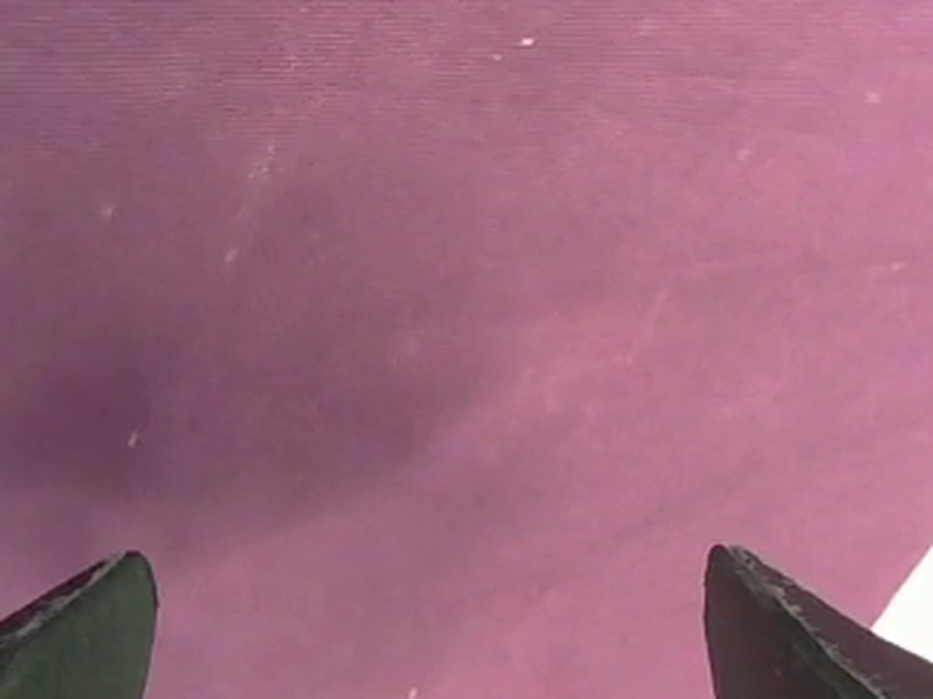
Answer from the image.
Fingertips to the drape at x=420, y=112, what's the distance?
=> 6.1 centimeters
